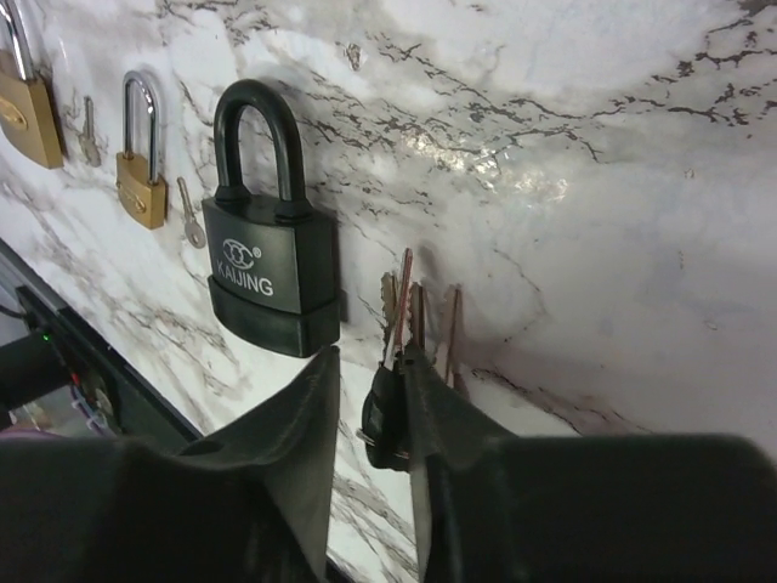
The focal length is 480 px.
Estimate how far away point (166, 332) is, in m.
0.306
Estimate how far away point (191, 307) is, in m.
0.267
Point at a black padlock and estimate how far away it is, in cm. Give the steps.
Pixel: (267, 273)
Endpoints: (259, 82), (280, 354)
Size in pixels = sqrt((280 - 259)**2 + (354 - 82)**2) = 273 px
Physical size ~ 8.9 cm
Distance = focal length * physical size / size in pixels = 480 * 8.9 / 273 = 15.6 cm
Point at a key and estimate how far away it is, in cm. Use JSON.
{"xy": [391, 401], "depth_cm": 14.8}
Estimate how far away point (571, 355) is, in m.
0.128
